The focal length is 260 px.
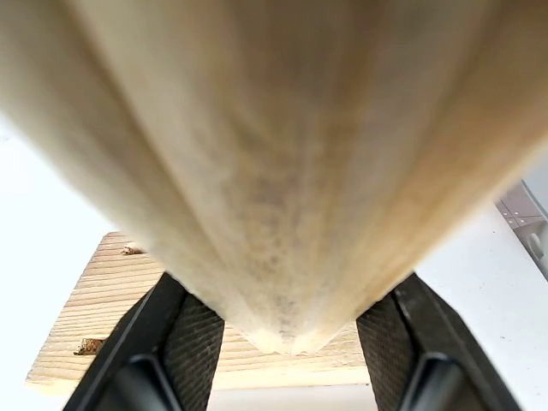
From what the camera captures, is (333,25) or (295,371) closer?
(333,25)

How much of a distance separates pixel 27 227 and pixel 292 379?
36.5 cm

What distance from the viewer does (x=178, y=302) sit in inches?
2.45

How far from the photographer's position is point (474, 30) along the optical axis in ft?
0.102

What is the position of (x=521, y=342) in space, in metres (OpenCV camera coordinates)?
(0.160, 0.080, 0.171)

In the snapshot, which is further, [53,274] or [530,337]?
[53,274]

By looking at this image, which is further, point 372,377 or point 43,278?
point 43,278

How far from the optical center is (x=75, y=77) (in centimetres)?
3.6

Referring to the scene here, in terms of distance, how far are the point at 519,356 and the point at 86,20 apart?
24.9cm

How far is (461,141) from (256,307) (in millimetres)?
56

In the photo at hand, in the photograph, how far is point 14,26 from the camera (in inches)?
1.26

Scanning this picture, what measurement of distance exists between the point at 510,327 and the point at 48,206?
1.644 feet

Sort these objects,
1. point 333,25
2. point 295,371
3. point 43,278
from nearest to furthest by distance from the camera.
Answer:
point 333,25 → point 295,371 → point 43,278

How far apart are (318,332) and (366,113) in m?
0.064

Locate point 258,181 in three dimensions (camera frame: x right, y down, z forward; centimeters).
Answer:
(-0.4, -0.7, 4.3)

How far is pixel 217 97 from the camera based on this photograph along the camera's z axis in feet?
0.116

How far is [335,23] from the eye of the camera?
1.18 inches

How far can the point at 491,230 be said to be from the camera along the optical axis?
0.236 m

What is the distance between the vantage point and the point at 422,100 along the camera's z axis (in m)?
0.036

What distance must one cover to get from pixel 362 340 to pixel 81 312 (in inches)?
8.38

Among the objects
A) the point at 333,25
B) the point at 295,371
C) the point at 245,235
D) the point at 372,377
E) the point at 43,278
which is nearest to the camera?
the point at 333,25

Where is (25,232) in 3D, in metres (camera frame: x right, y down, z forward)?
(-0.309, 0.012, 0.311)

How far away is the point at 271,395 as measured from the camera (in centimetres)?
16.4
